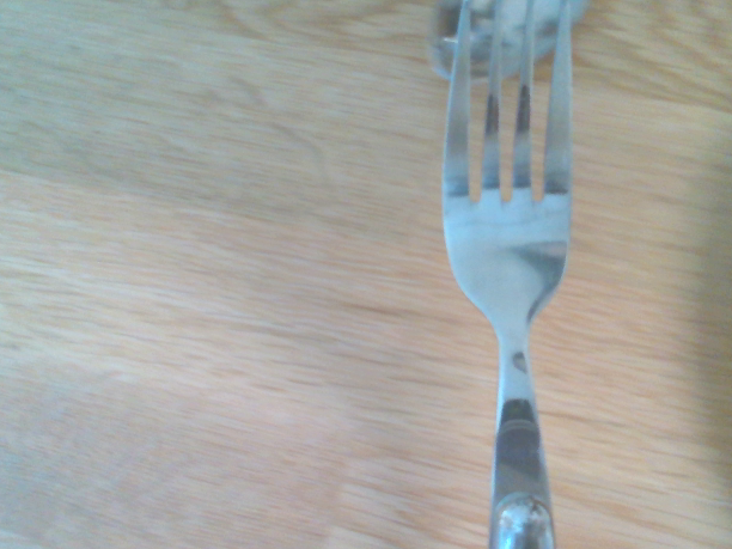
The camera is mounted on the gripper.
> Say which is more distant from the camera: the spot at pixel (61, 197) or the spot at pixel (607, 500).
the spot at pixel (61, 197)
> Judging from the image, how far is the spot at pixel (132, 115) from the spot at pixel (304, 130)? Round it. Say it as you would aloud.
two inches
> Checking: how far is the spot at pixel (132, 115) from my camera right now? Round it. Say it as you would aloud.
eight inches
